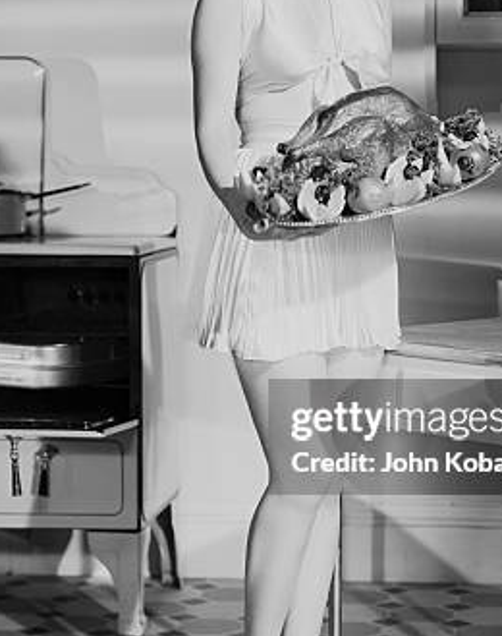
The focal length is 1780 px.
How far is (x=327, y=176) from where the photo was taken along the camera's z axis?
2769mm

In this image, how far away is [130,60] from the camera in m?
4.48

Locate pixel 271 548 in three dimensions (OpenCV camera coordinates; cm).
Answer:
(4, 40, 309)

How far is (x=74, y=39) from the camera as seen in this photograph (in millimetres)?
4495

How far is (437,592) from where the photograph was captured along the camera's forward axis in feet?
14.5

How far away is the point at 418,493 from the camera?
4.53 meters

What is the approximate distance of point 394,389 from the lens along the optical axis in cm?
329

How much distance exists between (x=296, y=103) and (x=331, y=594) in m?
0.93

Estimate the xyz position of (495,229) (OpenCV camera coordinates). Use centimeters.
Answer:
(60, -22, 440)

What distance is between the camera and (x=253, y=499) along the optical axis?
456cm

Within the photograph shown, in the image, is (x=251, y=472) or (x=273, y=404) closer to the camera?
(x=273, y=404)

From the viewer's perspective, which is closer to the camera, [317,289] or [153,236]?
[317,289]

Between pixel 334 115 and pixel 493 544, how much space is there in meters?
1.95

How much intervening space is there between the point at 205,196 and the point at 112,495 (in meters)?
0.85

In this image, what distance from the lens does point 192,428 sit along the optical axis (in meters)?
4.56

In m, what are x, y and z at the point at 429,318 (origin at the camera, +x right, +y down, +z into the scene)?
(0.45, 0.00, 4.45)

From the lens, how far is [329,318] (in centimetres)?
305

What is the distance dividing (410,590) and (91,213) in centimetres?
123

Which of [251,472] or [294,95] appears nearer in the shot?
[294,95]

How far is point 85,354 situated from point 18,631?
647 mm

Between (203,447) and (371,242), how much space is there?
1560mm
